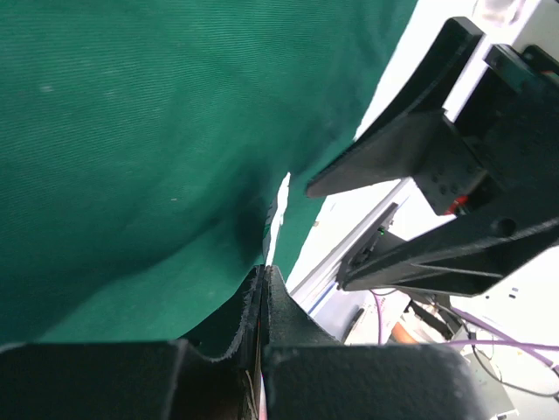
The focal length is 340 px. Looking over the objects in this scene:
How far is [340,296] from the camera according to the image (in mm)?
595

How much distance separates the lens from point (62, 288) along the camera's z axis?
11.3cm

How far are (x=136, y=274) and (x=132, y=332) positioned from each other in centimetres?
3.5

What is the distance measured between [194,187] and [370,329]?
0.97 m

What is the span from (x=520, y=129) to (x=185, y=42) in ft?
0.50

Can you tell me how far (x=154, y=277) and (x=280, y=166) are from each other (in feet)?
0.30

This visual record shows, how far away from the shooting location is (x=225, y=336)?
0.08 m

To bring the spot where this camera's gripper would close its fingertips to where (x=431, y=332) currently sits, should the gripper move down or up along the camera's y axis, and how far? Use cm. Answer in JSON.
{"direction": "down", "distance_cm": 49.9}

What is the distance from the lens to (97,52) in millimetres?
87

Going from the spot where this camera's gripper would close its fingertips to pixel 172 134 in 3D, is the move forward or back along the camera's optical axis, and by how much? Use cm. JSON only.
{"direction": "back", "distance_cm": 2.8}

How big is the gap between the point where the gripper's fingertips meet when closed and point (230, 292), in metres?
0.08

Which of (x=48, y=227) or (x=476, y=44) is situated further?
(x=476, y=44)

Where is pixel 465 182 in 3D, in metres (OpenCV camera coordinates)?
(0.101, -0.017, 0.190)

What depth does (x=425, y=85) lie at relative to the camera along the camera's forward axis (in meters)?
0.18

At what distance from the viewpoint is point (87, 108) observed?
0.09 m

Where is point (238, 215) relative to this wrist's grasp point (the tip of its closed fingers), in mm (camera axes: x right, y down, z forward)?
(-17, -23, 37)

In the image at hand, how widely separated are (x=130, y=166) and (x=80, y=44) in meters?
0.04

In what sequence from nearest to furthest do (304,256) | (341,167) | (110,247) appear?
(110,247)
(341,167)
(304,256)

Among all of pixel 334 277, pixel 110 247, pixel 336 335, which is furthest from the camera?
pixel 336 335

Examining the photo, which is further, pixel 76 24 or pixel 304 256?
pixel 304 256

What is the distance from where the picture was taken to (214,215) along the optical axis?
166mm

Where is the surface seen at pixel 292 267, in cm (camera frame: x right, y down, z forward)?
(0.6, 4.8, 29.8)

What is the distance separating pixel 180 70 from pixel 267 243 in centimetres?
7.6

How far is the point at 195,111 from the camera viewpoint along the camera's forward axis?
0.408ft

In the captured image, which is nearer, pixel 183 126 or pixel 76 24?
pixel 76 24

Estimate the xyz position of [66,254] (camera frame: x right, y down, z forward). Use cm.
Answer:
(-7.0, 1.3, 10.8)

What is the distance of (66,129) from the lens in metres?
0.09
